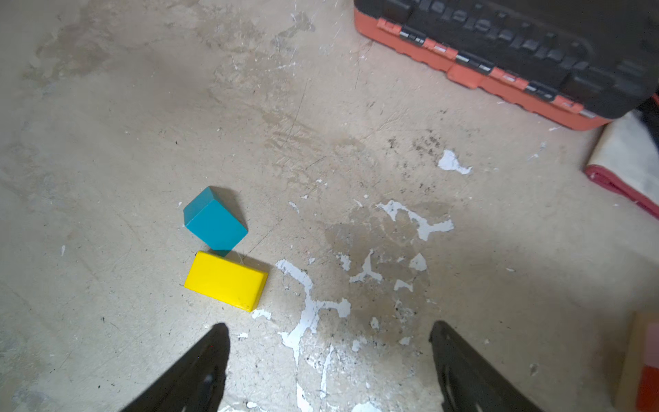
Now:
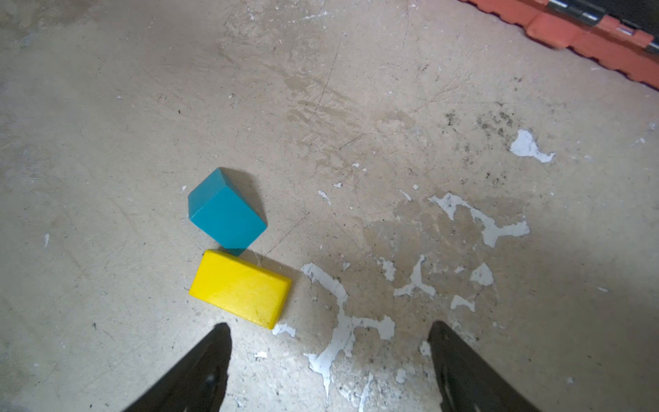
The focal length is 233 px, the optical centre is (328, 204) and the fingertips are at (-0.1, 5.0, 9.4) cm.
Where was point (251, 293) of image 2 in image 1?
[234, 285]
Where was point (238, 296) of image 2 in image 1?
[224, 287]
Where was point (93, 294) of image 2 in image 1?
[102, 293]
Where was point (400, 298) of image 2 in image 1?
[355, 283]
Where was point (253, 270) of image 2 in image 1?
[236, 266]
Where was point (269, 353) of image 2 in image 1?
[249, 333]
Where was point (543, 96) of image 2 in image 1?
[462, 124]
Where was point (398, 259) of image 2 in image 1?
[353, 253]
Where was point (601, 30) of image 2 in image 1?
[494, 77]
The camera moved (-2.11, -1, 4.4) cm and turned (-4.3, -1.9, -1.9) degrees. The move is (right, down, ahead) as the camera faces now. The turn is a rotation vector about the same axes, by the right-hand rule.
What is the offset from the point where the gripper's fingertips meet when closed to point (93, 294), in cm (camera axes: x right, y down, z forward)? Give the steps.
In image 1: (102, 293)
Lens distortion: small
With the camera's turn undone = (102, 293) rotated by (4.3, 1.9, 1.9) degrees = (119, 264)
Disparity in y = 264 - 294 = -30 px
Pixels from centre = 264 - 204 = 60 px
Depth = (focal length * move down - pixels from centre * move ahead) / disparity = (233 * (-1) - 60 * 4.4) / (-30) = (-233 - 264) / (-30) = -497 / (-30) = 16.6 cm
Right of the camera ~ -16.9 cm
Down from the camera ~ 6.0 cm
From the fingertips = (right, down, depth) - fingertips = (-16.9, 6.0, 16.6) - (-0.1, 5.0, 9.4) = (-16.8, 1.0, 7.2) cm
If I closed now, would that point be between the fingertips? no
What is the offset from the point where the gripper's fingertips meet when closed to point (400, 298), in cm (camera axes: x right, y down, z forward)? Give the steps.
In image 1: (355, 283)
Lens distortion: small
With the camera's turn undone = (355, 283) rotated by (4.3, 1.9, 1.9) degrees = (360, 265)
Disparity in x = 360 - 400 = -40 px
Pixels from centre = 360 - 328 = 32 px
Depth = (focal length * move right - pixels from centre * move ahead) / disparity = (233 * (-2.11) - 32 * 4.4) / (-40) = (-491.63 - 140.8) / (-40) = -632.43 / (-40) = 15.8 cm
Right of the camera ~ 4.9 cm
Down from the camera ~ 5.9 cm
From the fingertips = (right, down, depth) - fingertips = (4.9, 5.9, 15.8) - (-0.1, 5.0, 9.4) = (5.0, 0.9, 6.4) cm
If I closed now, would that point be between the fingertips? no
